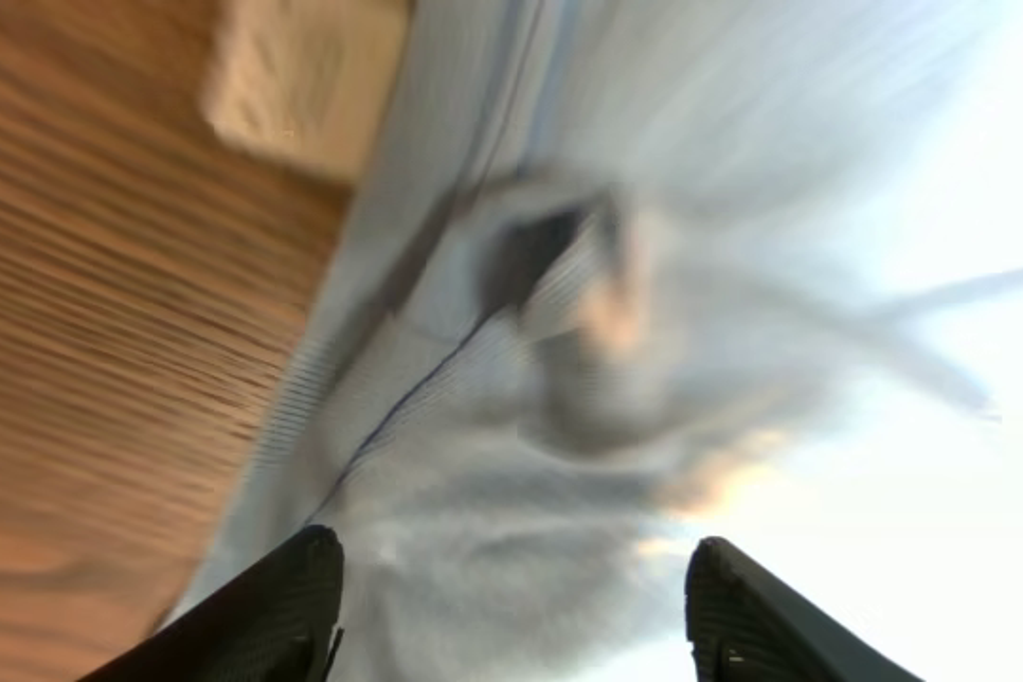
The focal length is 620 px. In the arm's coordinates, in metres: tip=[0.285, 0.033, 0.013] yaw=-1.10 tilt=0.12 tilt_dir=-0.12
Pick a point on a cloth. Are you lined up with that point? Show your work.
Cloth: at (717, 296)
Where the gripper would land: (506, 472)
Offset right in the image: about 0.037 m
Offset up in the image: about 0.035 m
Image right, in the arm's axes = (cos(yaw), sin(yaw)) = (cos(-1.10), sin(-1.10)) = (0.454, -0.891)
Image up, in the arm's axes = (-sin(yaw), cos(yaw)) = (0.891, 0.454)
Move = offset right * image right + offset up * image up = 0.037 * (0.454, -0.891) + 0.035 * (0.891, 0.454) = (0.048, -0.017) m
Target = tip + move = (0.285, 0.033) + (0.048, -0.017) = (0.333, 0.016) m
Length of the move = sqrt(0.048^2 + (-0.017)^2) = 0.051 m
Lined up (within 0.02 m)? 0.051 >= 0.02, so no
